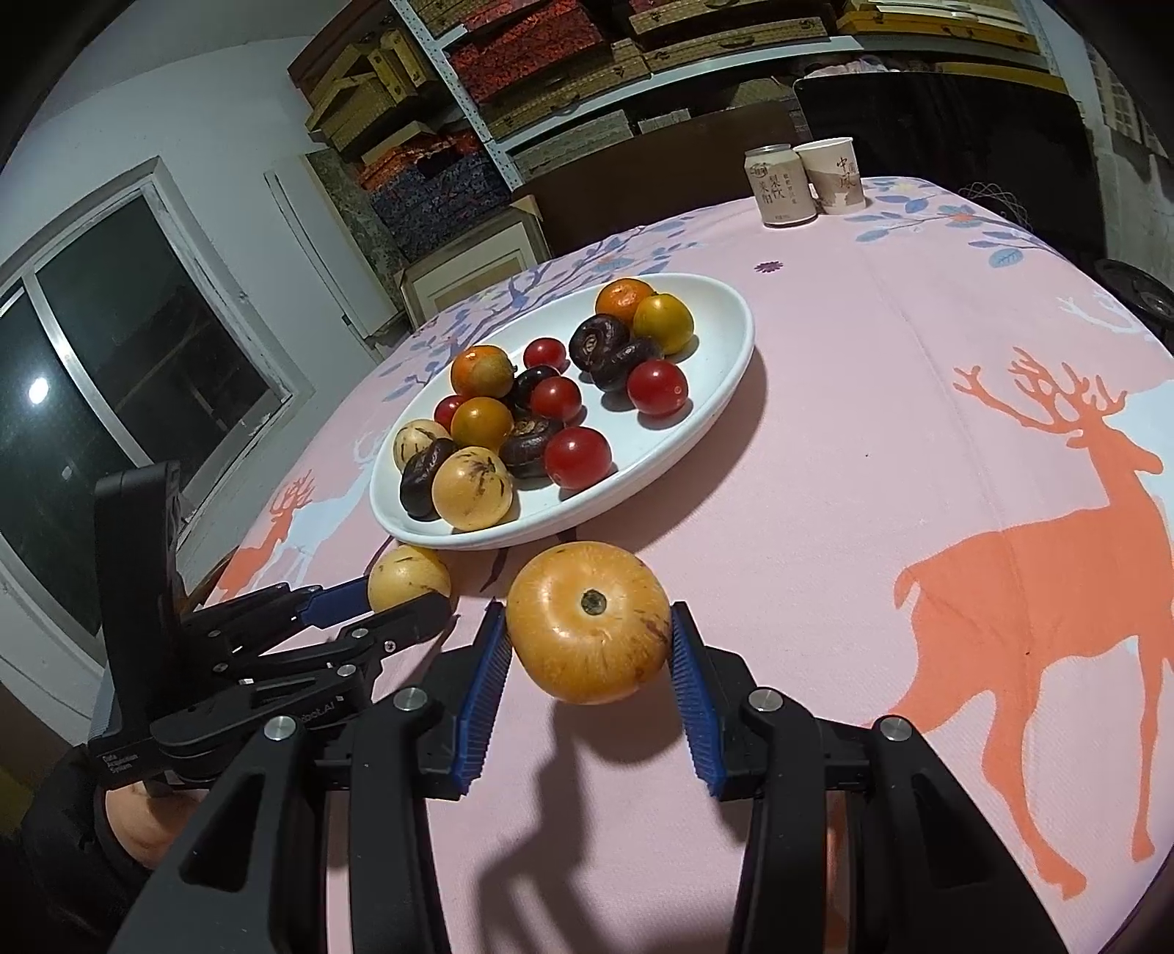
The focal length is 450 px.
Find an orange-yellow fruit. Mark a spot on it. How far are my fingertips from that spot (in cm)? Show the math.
Where the fingertips would meet: at (594, 625), depth ≈ 12.9 cm
Orange-yellow fruit: at (588, 621), depth ≈ 10.5 cm
Forward = object depth - fingertip depth = 10.5 - 12.9 = -2.4 cm
Right of the fingertips ≈ -0.2 cm
Down from the fingertips ≈ -0.8 cm
Distance = √(forward² + right² + down²) = √((-2.4)² + (-0.2)² + (-0.8)²) = 2.5 cm
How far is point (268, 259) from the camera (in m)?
1.087
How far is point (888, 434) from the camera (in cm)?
16.5
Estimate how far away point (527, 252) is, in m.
1.289
